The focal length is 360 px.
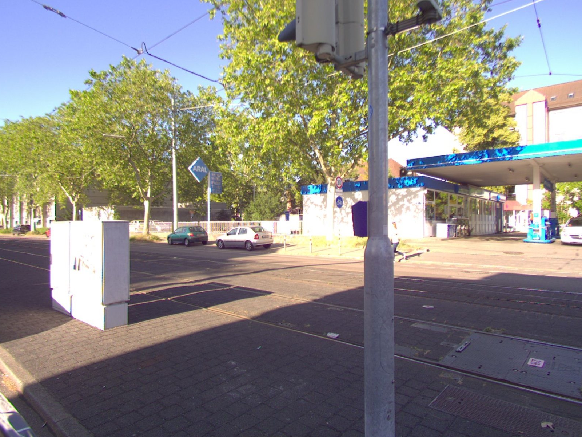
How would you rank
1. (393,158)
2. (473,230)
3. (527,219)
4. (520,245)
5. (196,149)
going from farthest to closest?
(527,219)
(196,149)
(473,230)
(520,245)
(393,158)

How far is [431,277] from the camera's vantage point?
923cm

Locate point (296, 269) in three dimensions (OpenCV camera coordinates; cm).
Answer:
(17, 149, 1091)

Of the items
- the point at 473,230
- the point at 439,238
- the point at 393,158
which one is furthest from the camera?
the point at 473,230

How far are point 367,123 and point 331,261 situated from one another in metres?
13.0

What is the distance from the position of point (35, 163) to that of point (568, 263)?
4911 centimetres

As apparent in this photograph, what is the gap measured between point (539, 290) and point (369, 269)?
4562mm

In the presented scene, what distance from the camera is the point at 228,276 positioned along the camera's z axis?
9.35 metres

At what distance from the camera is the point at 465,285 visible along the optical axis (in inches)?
307

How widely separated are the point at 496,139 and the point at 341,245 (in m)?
43.5

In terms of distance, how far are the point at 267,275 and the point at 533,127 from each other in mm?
54419

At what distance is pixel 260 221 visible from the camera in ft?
106

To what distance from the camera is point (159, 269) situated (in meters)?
10.8

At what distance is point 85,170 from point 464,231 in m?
33.8

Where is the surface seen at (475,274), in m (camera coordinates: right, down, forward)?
(5.13, 1.52, 10.26)

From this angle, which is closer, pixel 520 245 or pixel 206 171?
pixel 520 245

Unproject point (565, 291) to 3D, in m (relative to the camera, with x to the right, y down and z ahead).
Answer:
(5.20, 1.35, 7.05)

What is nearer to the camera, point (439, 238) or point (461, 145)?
point (439, 238)

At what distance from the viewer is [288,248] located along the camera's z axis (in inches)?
844

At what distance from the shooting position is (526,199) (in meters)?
43.4

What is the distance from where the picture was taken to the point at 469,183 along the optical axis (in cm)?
3190

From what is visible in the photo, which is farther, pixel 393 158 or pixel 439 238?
pixel 439 238

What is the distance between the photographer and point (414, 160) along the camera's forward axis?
2308cm
